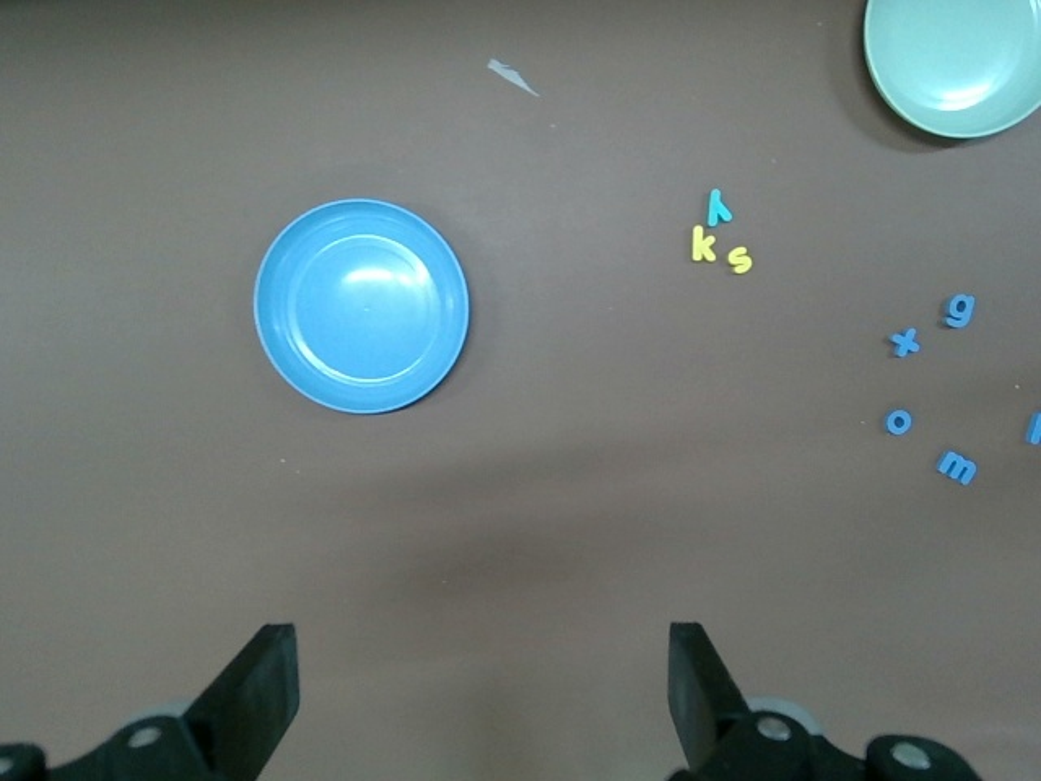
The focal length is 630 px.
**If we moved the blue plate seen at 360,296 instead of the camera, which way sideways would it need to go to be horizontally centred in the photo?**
right

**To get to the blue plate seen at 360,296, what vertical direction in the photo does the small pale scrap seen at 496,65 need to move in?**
down

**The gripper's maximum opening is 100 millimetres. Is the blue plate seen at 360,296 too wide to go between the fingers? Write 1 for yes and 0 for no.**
1

